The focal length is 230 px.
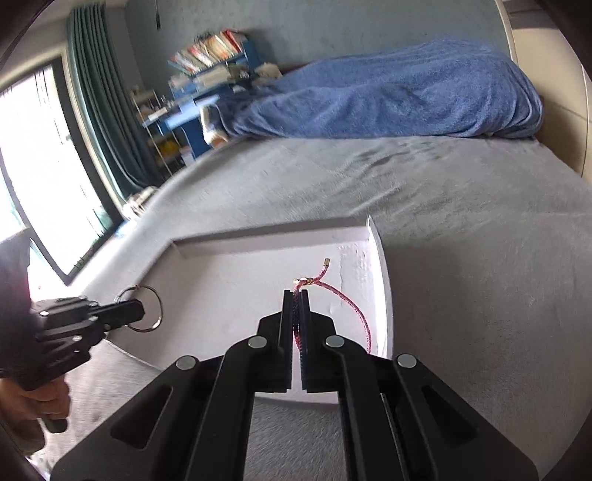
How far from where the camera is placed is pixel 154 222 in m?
0.484

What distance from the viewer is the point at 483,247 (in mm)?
200

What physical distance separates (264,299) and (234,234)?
103 millimetres

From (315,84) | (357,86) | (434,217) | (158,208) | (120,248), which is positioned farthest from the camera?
(315,84)

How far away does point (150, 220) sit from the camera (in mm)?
500

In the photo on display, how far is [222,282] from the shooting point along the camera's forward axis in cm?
27.0

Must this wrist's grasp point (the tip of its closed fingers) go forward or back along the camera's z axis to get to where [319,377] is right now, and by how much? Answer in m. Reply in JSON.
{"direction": "back", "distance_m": 0.064}

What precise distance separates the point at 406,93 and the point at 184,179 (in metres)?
0.788

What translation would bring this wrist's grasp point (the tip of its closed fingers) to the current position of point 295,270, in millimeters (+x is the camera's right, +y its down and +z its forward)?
(2, -6, 123)

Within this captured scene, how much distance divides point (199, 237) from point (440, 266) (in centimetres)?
30.7

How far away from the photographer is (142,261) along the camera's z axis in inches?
14.41

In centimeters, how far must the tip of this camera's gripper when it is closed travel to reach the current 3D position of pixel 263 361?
5.8

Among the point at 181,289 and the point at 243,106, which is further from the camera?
the point at 243,106

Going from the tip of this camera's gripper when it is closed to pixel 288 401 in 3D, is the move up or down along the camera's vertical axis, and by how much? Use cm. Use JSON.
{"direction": "down", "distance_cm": 8.4}

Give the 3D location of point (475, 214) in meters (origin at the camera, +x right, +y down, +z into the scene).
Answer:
(0.261, -0.041, 0.247)

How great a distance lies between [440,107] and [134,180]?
6.832ft

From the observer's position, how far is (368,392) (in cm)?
5.2

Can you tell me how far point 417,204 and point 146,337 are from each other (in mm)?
412

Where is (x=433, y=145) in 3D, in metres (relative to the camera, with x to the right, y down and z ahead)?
(0.374, -0.260, 0.483)

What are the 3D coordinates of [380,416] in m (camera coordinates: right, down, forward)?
(0.023, 0.045, 0.043)

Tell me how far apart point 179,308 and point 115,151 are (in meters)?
1.886

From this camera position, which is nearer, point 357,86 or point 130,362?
point 130,362

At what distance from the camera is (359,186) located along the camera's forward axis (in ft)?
1.226

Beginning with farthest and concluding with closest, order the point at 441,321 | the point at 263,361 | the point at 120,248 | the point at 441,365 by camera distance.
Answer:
the point at 120,248, the point at 441,321, the point at 441,365, the point at 263,361

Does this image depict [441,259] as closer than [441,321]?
No

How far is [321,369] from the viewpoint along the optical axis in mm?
69

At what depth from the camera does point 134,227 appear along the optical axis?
0.495 m
